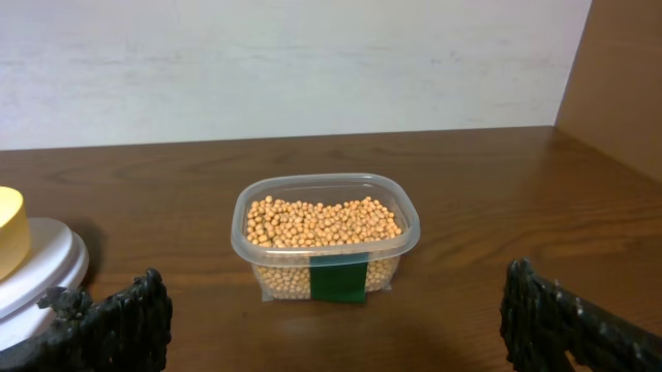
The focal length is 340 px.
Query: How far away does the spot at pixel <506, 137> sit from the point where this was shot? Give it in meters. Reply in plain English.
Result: From the viewpoint of this photo, the spot at pixel <506, 137> is 0.643 meters away.
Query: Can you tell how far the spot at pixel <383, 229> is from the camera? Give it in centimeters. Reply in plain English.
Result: The camera sees the spot at pixel <383, 229> at a depth of 30.9 centimeters.
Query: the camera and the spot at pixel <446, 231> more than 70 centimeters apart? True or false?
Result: False
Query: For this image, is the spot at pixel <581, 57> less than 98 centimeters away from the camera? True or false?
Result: True
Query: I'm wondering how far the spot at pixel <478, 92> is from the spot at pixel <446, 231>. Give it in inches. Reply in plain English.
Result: The direct distance between the spot at pixel <446, 231> and the spot at pixel <478, 92> works out to 14.4 inches.
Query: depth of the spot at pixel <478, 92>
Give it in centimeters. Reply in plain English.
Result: Along the camera's viewing axis, the spot at pixel <478, 92> is 63.9 centimeters out.
